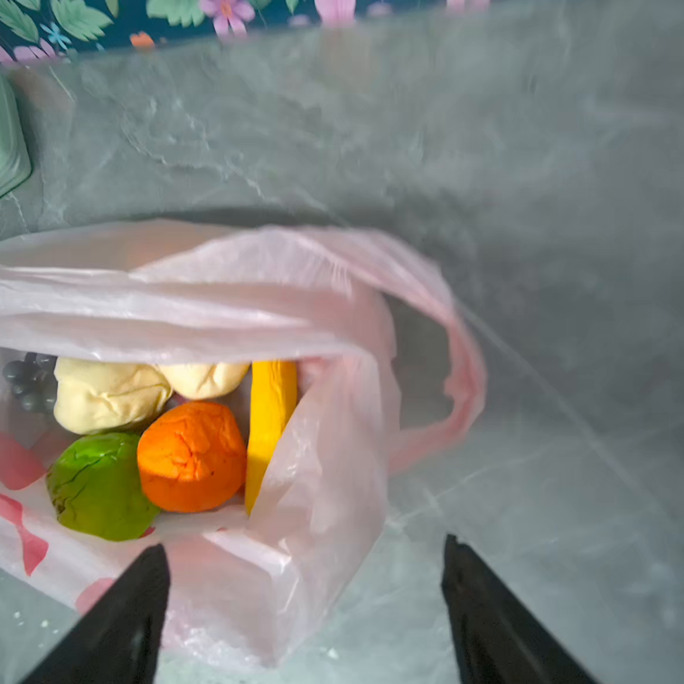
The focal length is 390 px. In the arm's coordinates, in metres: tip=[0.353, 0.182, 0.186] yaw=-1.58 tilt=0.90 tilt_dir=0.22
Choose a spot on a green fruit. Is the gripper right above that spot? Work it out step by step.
Green fruit: pixel (103, 506)
Where the gripper would land: (370, 537)
Gap right in the image: about -0.156 m
Gap up in the image: about 0.017 m
Image right, in the arm's axes = (cos(yaw), sin(yaw)) = (cos(-1.58), sin(-1.58)) = (-0.009, -1.000)
Image up, in the arm's axes = (-sin(yaw), cos(yaw)) = (1.000, -0.009)
Move = gap right * image right + gap up * image up = -0.156 * (-0.009, -1.000) + 0.017 * (1.000, -0.009) = (0.018, 0.156) m
Target = tip + move = (0.353, 0.182) + (0.018, 0.156) = (0.371, 0.338) m
Length of the move = sqrt(0.018^2 + 0.156^2) = 0.157 m
Lined up (within 0.02 m)? 0.157 >= 0.02, so no
